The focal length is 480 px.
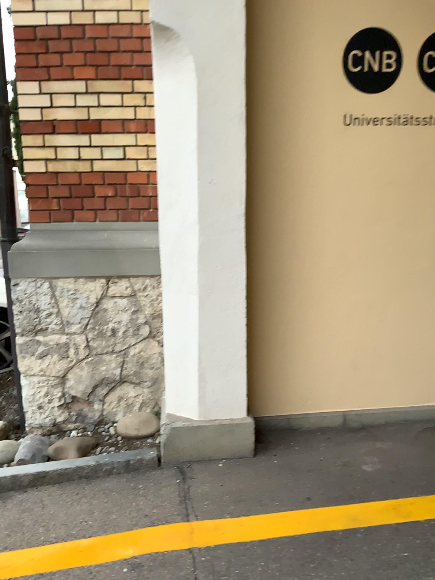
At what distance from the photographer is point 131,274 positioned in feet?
9.17

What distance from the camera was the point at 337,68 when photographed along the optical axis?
2.52 meters

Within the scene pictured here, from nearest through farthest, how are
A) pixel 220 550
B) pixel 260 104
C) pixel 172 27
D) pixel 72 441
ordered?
1. pixel 220 550
2. pixel 172 27
3. pixel 260 104
4. pixel 72 441

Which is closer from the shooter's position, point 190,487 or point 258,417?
point 190,487

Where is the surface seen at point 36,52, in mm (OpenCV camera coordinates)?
(-991, -1272, 2643)

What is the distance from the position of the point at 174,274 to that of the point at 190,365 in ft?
1.57

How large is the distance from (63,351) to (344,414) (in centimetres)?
172

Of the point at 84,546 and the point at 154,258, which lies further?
the point at 154,258

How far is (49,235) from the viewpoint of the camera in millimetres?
2758

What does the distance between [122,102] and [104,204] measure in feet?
1.89

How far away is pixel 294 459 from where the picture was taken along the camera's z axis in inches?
100

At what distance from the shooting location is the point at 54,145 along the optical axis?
273 centimetres

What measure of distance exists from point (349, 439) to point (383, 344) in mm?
587

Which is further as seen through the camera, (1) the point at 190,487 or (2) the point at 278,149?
(2) the point at 278,149

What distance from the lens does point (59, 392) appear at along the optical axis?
289cm

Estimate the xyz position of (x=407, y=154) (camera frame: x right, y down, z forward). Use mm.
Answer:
(1050, -711, 2641)

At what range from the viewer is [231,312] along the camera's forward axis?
2455 mm

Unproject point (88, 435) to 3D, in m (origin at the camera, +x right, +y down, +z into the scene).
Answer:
(-0.74, 0.88, 2.79)

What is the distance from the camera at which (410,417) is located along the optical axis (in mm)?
2900

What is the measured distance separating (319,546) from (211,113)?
6.34 ft

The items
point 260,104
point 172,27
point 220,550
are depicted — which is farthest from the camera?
point 260,104

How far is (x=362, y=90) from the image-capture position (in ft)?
8.37

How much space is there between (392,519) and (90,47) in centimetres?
278
